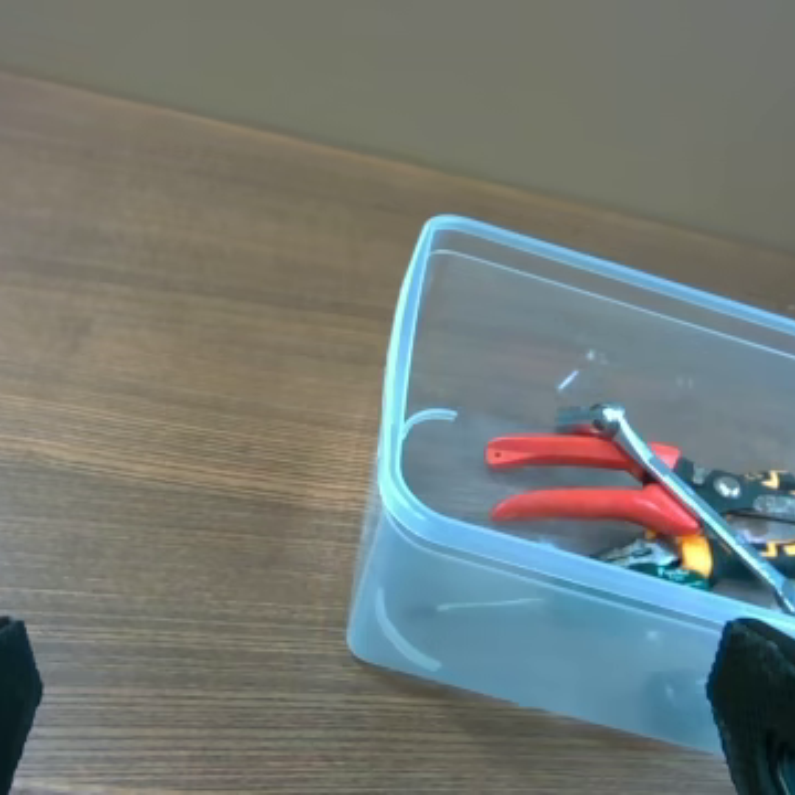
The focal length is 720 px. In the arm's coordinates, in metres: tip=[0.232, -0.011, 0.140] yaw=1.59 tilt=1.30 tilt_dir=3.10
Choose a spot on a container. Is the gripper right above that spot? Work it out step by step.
Container: at (537, 330)
Where the gripper would land: below the image
Gap right in the image ≈ 0.107 m
Gap up in the image ≈ 0.242 m
Image right, in the arm's axes = (cos(yaw), sin(yaw)) = (cos(1.59), sin(1.59)) = (-0.019, 1.000)
Image up, in the arm's axes = (-sin(yaw), cos(yaw)) = (-1.000, -0.019)
Move = gap right × image right + gap up × image up = 0.107 × (-0.019, 1.000) + 0.242 × (-1.000, -0.019) = (-0.244, 0.102) m
New position = tip + move = (0.232, -0.011) + (-0.244, 0.102) = (-0.012, 0.091) m
Distance to move = √((-0.244)² + 0.102²) = 0.264 m
Lined up (within 0.02 m)? 0.264 ≥ 0.02, so no
